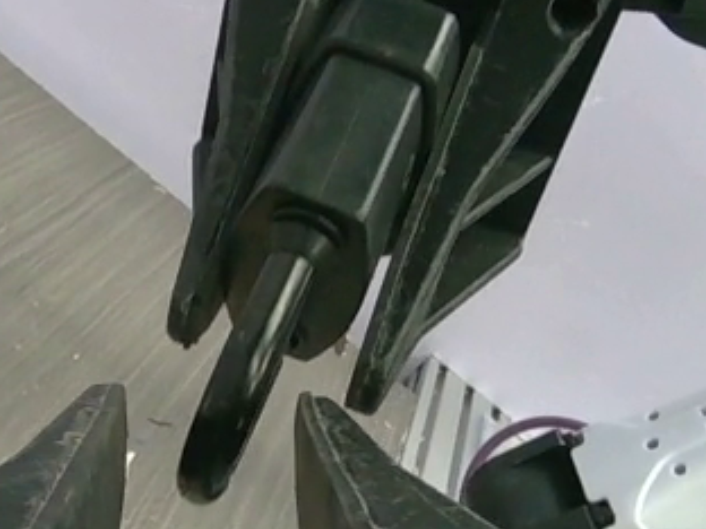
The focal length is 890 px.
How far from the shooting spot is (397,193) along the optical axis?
156mm

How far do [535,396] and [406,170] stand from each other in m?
0.659

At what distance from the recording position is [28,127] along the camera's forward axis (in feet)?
2.103

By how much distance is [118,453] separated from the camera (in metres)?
0.137

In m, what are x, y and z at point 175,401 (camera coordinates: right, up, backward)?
(-0.109, -0.084, -0.531)

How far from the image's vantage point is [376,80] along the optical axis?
0.155 metres

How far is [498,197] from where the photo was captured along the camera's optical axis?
0.191 meters

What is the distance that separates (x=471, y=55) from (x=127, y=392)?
389mm

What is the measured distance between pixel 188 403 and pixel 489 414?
1.093 feet

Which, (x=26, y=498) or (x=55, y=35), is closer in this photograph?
(x=26, y=498)

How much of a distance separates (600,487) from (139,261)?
33.7cm

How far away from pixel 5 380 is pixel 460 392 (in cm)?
43.0

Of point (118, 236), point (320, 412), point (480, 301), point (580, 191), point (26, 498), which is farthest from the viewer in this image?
point (480, 301)

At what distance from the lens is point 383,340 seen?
0.157m

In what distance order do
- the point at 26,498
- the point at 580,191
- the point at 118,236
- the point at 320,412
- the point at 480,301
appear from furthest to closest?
the point at 480,301, the point at 580,191, the point at 118,236, the point at 320,412, the point at 26,498

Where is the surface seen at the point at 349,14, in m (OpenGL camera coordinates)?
(-0.001, 0.044, -0.161)

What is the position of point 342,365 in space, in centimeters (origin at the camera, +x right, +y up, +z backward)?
(-0.9, -7.8, -69.1)

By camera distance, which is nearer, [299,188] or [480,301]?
[299,188]

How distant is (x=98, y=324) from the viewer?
534 millimetres

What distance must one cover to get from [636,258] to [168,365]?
0.383m

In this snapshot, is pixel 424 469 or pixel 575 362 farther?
pixel 575 362

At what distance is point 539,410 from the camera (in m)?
0.792

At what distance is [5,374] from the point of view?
0.454 meters
